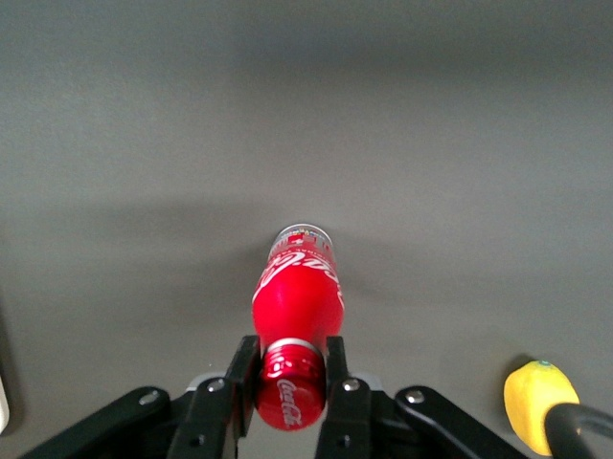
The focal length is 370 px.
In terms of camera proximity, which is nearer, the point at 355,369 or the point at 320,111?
the point at 320,111

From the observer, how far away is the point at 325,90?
282mm

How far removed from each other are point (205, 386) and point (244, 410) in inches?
0.98

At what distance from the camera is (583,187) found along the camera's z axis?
30.3 cm

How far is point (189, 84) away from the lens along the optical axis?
0.278 m

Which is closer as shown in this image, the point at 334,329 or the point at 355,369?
the point at 334,329

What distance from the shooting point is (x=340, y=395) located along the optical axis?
0.341ft

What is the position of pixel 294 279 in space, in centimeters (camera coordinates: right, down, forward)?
(-0.8, 2.5, 18.9)

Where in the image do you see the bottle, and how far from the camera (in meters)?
(298, 293), 0.180 meters

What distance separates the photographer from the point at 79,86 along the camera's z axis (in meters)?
0.277

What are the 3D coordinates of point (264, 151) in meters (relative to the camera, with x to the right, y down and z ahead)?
(-0.036, -0.062, 0.290)

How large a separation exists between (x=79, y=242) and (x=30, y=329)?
0.306ft

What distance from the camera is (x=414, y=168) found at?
0.297 metres

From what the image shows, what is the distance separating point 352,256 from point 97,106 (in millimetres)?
233

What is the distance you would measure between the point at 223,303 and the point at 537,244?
0.273 meters

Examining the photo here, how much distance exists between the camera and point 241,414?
0.407ft

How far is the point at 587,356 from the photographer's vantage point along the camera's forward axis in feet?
1.101
